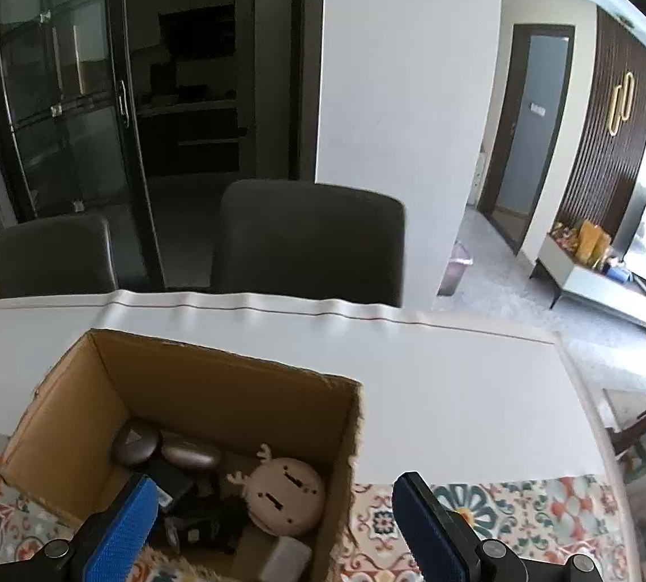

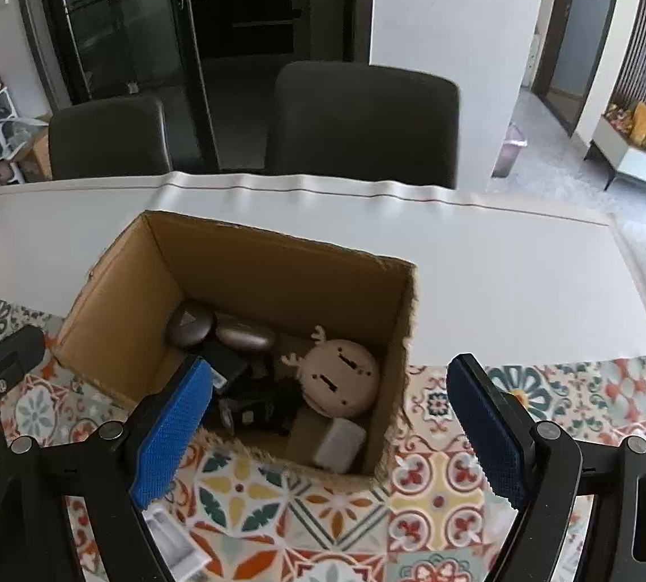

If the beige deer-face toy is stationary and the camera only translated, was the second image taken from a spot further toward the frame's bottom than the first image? yes
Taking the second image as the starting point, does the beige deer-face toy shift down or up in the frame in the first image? down
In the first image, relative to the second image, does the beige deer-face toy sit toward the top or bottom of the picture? bottom
